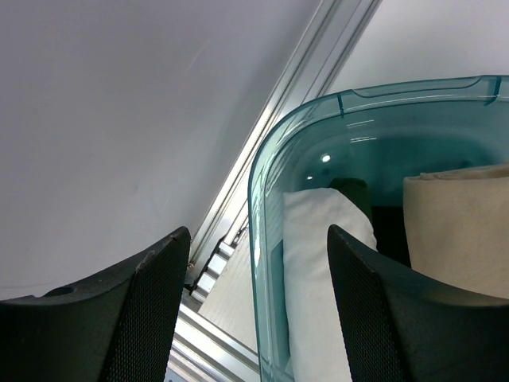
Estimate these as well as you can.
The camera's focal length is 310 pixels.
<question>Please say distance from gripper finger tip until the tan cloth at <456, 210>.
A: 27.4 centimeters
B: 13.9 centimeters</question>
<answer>B</answer>
